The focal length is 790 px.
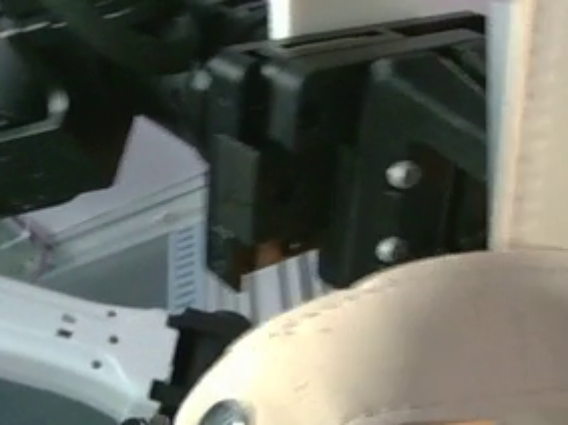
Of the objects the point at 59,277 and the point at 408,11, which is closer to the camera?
the point at 408,11

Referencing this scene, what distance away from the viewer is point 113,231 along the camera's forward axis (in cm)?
82.6

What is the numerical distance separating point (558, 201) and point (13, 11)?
0.19 metres

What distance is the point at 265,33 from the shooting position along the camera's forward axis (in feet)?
0.77

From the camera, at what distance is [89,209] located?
0.84m

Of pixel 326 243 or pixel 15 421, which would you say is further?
pixel 15 421

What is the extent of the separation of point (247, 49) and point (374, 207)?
1.93 inches

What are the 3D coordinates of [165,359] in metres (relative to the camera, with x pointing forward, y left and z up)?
(0.477, 0.071, -0.088)

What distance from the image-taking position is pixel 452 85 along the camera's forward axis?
18.1cm

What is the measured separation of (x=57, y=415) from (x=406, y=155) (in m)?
0.60

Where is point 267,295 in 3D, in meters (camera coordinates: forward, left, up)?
(0.688, 0.014, -0.071)

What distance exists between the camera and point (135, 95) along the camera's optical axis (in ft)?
0.90

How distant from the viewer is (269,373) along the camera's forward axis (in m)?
0.09

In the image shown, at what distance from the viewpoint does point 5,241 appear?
848 mm

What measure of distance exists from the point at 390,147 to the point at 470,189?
0.03 m

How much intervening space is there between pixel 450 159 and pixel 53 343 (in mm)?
346

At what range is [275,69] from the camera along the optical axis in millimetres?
180

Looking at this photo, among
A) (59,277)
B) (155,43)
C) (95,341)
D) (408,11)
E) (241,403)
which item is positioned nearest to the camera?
(241,403)

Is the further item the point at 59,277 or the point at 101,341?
the point at 59,277

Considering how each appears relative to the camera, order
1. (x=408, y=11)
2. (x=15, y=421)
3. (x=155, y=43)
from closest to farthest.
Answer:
1. (x=408, y=11)
2. (x=155, y=43)
3. (x=15, y=421)

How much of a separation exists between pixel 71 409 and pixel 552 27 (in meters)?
0.66

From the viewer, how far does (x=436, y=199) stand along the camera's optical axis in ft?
0.63

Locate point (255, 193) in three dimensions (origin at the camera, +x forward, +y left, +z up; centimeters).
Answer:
(19.0, 0.7, 0.5)
